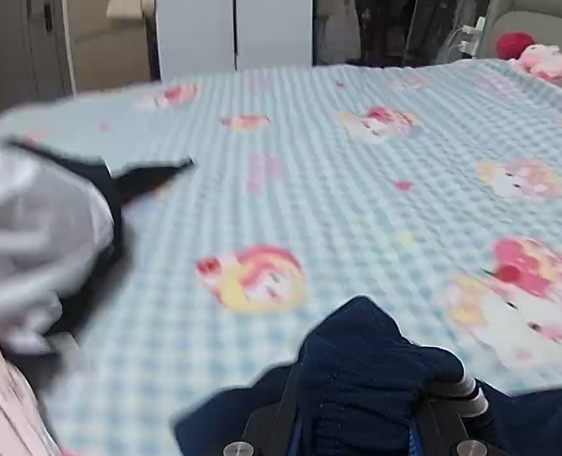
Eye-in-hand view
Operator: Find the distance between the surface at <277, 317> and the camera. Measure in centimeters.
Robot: About 37cm from the camera.
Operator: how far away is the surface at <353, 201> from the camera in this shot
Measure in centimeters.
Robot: It's 57cm away.
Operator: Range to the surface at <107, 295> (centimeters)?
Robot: Looks like 42cm.
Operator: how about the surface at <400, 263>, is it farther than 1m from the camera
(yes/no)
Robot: No.
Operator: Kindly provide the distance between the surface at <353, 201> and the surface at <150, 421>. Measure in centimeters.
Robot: The distance is about 40cm.
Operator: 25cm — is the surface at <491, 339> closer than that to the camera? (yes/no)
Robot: No.
